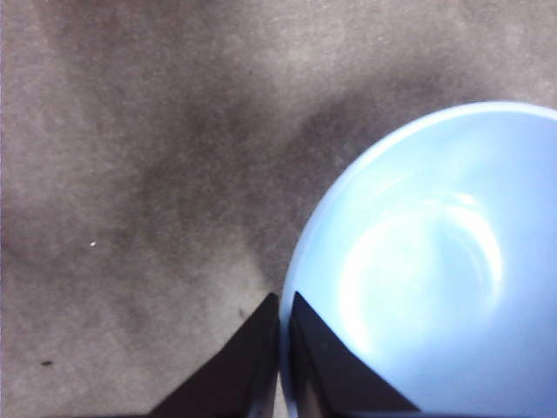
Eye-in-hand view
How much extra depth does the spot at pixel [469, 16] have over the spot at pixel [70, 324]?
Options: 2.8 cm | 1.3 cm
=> 2.8 cm
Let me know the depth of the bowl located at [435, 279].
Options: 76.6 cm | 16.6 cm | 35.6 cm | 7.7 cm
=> 16.6 cm
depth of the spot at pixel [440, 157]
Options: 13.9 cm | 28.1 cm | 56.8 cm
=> 13.9 cm
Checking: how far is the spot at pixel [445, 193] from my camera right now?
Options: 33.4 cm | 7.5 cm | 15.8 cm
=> 15.8 cm
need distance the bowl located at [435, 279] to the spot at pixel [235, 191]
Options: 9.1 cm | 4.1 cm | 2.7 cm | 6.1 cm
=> 9.1 cm
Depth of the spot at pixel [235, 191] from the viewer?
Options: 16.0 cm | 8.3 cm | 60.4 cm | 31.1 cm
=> 16.0 cm
